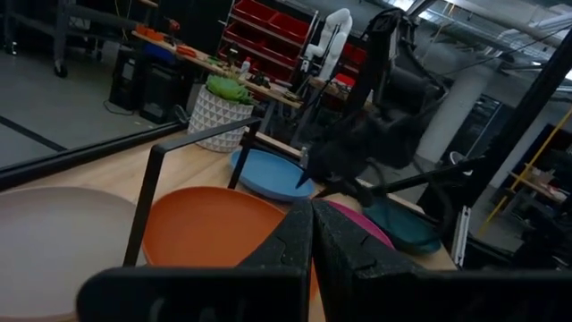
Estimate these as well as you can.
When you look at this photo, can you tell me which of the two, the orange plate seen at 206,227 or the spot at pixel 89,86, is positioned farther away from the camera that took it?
The spot at pixel 89,86 is further.
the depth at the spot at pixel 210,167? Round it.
The spot at pixel 210,167 sits about 2 feet away.
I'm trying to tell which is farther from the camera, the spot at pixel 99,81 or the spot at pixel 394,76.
The spot at pixel 99,81 is further away.
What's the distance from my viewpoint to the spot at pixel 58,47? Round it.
Around 9 feet.
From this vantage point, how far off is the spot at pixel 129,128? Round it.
It's roughly 8 feet from the lens.
